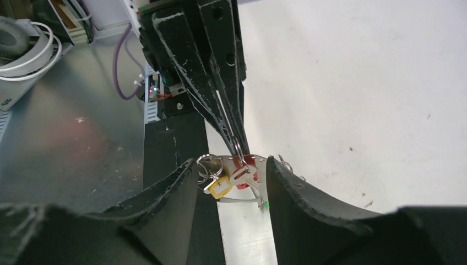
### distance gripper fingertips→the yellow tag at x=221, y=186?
around 2.6 inches

